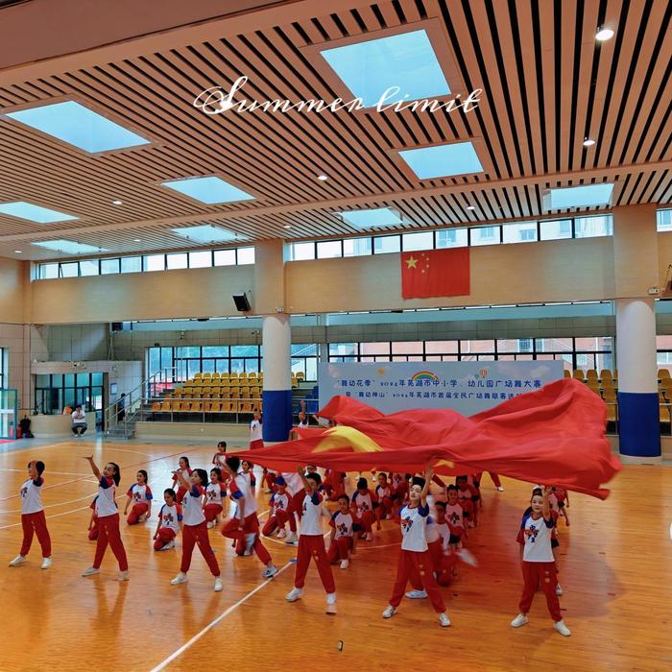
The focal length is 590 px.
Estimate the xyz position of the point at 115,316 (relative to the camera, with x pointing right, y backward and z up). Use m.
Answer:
(-8.51, -22.69, 0.76)

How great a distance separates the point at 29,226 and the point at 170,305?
19.5ft

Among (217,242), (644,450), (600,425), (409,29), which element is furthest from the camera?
(217,242)

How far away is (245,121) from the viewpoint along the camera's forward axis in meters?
9.79

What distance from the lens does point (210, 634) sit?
251 inches

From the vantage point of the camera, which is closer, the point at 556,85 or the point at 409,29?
the point at 409,29

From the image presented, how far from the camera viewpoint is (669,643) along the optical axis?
6.07 m

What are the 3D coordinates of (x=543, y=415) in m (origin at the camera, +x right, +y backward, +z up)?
(3.26, -9.22, -1.24)

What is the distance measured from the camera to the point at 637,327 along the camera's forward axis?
16047 millimetres

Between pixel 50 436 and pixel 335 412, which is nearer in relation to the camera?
pixel 335 412

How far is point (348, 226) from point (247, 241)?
4168 millimetres

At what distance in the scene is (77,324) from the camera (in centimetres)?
2480

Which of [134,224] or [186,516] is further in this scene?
[134,224]

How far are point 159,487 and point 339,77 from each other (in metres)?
10.3

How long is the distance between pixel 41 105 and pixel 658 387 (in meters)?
17.0

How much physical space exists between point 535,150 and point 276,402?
11.7 m

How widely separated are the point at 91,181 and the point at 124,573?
8526mm

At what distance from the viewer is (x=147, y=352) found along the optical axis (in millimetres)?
27672

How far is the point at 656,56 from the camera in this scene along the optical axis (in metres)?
8.02

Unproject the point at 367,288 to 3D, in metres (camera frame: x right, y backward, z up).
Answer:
(1.03, -19.31, 1.56)

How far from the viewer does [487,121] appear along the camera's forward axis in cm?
997

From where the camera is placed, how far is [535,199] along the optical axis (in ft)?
50.9

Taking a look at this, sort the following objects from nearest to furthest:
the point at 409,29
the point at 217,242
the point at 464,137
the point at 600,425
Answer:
1. the point at 409,29
2. the point at 600,425
3. the point at 464,137
4. the point at 217,242
